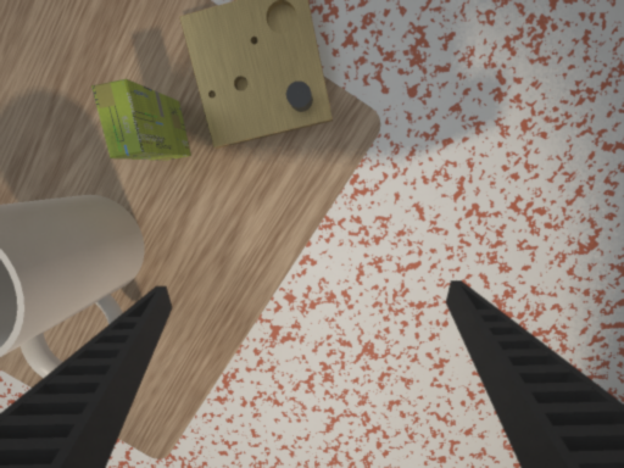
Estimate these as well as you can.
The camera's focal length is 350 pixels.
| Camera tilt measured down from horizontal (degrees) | 79 |
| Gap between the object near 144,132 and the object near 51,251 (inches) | 1.8 |
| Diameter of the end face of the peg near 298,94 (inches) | 0.6 |
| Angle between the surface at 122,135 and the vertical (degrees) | 90 |
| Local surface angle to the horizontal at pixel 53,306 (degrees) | 90 |
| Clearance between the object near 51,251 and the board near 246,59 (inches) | 3.0 |
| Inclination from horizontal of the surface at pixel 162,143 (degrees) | 90 |
